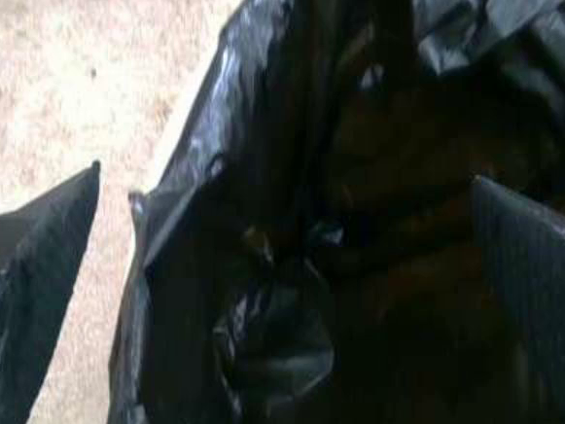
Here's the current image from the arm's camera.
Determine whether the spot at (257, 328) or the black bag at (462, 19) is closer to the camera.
The black bag at (462, 19).
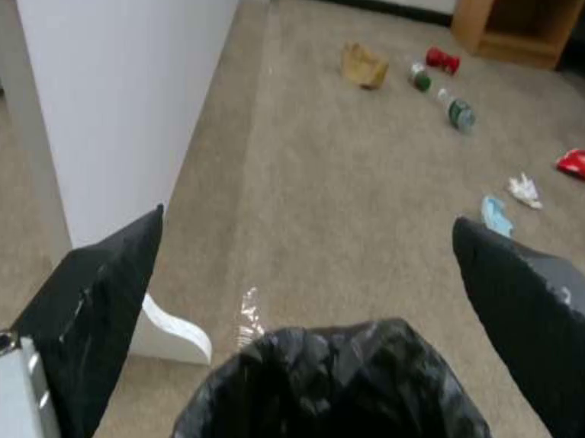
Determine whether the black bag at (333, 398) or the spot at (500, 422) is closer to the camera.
The black bag at (333, 398).
